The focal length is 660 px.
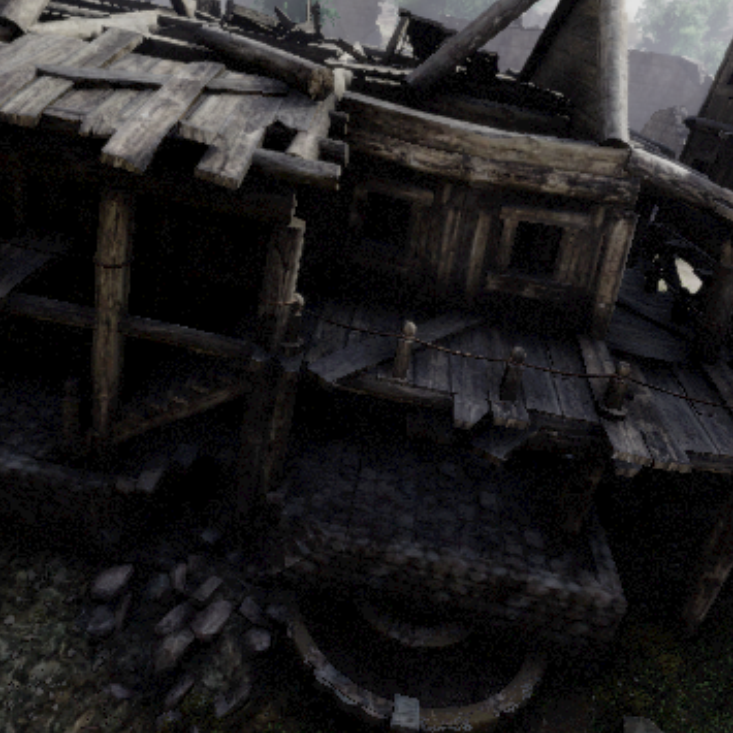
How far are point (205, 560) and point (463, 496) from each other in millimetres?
4259

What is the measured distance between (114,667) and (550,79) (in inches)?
550

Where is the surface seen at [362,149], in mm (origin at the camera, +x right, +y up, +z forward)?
(-83, 3324, 9915)

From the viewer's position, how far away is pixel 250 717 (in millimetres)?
8993

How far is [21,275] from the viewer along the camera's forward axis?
365 inches

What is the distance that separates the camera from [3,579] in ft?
32.1

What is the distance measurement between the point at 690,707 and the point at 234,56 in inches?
486

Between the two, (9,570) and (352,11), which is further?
(352,11)

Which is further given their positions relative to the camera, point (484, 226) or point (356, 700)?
point (484, 226)

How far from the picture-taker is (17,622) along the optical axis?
935 centimetres

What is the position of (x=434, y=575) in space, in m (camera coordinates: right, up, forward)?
(0.94, -2.94, 9.63)

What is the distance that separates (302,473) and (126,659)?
364cm

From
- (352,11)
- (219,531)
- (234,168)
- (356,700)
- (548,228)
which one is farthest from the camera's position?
(352,11)

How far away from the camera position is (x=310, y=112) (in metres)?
8.83

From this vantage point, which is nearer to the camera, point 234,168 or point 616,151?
point 234,168

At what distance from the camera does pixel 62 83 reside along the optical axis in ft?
26.5

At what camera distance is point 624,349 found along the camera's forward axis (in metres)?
11.3

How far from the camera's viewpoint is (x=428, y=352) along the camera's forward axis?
9958mm

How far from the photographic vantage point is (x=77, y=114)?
7.63m

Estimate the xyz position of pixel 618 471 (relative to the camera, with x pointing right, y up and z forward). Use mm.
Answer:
(3273, -1351, 8914)

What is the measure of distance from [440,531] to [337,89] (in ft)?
22.9

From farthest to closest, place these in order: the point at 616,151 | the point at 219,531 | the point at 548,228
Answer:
the point at 548,228
the point at 219,531
the point at 616,151

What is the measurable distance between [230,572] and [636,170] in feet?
28.2
